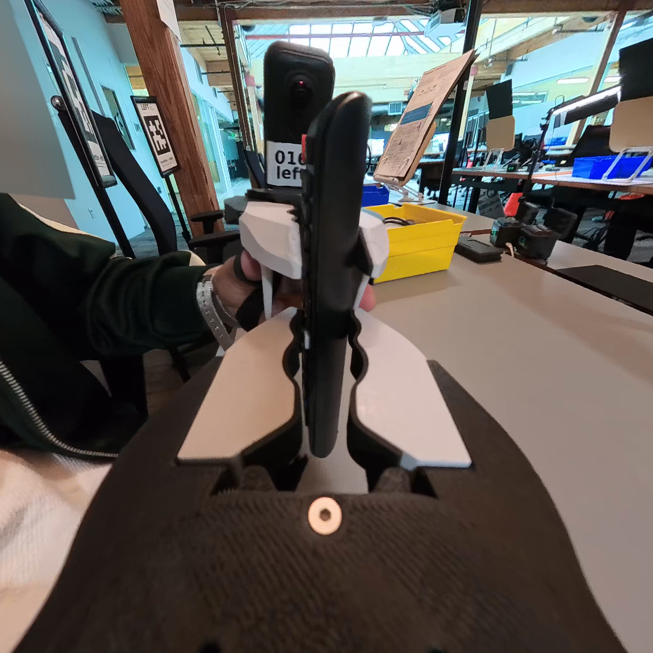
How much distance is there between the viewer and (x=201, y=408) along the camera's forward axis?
0.075 metres

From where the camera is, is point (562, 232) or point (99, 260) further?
point (562, 232)

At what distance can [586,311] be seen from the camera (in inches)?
15.88

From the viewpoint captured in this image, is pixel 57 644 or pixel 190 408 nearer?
pixel 57 644

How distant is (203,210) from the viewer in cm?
167.9

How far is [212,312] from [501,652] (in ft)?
0.854

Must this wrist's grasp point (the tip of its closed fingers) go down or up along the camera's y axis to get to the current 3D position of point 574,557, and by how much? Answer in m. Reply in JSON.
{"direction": "down", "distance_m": 0.049}

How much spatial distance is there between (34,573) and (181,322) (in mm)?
206

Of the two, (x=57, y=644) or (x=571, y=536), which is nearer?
(x=57, y=644)

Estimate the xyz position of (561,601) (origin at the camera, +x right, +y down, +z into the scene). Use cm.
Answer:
(3.8, 4.4, 4.4)

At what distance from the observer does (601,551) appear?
169mm

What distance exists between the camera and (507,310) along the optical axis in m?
0.419

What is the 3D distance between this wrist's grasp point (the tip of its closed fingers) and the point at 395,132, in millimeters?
1429

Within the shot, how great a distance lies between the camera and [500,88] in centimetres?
207.7

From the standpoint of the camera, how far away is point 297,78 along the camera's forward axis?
17.1 cm

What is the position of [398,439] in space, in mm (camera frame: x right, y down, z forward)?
(18, 28, 69)

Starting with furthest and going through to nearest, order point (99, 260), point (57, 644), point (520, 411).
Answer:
point (99, 260) > point (520, 411) > point (57, 644)

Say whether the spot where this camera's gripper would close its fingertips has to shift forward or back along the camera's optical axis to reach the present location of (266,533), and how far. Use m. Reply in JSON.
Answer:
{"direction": "back", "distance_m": 0.098}

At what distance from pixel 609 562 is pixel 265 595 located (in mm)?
240

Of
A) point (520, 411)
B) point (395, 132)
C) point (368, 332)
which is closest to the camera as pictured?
point (368, 332)

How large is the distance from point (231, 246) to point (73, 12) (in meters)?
4.933

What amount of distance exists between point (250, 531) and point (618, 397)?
1.218 ft

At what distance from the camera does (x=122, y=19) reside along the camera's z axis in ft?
13.401

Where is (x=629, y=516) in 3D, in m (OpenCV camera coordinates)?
(0.203, 0.127, 0.184)

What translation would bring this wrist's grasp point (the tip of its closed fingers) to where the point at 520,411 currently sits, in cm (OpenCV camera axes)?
(18.5, 8.8, 11.5)

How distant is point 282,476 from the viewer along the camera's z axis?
22.0 centimetres
